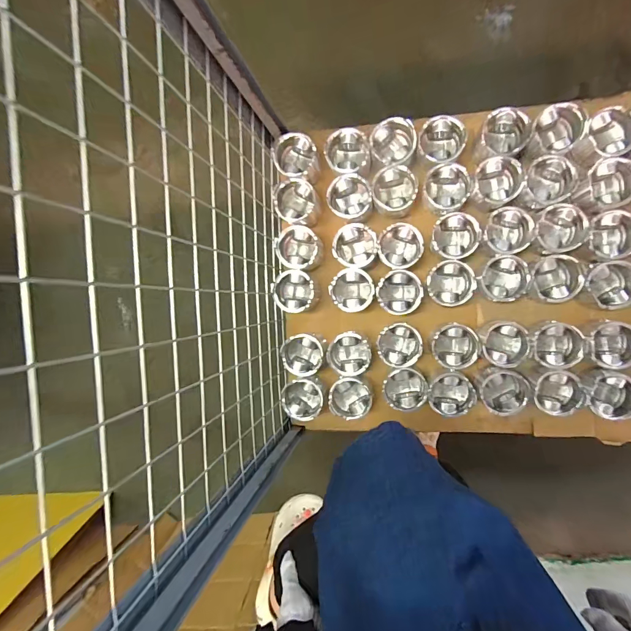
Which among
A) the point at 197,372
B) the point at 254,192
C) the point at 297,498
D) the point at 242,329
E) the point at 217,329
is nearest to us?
the point at 197,372

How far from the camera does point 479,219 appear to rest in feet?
2.506

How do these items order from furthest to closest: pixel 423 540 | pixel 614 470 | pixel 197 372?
1. pixel 614 470
2. pixel 197 372
3. pixel 423 540

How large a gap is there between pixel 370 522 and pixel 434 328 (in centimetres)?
49.6

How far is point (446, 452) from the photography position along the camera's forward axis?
117.8 centimetres

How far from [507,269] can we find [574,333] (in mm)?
180

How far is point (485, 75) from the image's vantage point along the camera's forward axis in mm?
927

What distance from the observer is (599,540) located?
0.965m

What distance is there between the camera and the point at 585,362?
0.729 meters

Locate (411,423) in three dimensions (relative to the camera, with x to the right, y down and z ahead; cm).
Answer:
(22.0, 24.6, 82.1)

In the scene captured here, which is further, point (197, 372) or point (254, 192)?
point (254, 192)

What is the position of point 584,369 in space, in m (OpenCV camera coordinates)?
(0.558, 0.113, 0.733)

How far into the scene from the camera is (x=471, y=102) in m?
0.942

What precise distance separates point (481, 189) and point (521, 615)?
69.6cm

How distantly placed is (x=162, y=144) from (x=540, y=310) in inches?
31.20

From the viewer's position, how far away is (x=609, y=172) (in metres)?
0.674

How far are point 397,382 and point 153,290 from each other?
1.846 ft

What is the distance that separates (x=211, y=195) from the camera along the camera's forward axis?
1.759 feet

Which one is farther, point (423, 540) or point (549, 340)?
point (549, 340)

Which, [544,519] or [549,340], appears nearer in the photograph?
[549,340]

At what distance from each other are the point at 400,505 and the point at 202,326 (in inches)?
13.26

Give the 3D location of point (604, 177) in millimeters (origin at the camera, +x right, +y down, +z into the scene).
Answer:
(581, -277, 711)

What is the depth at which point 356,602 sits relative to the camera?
1.274 feet
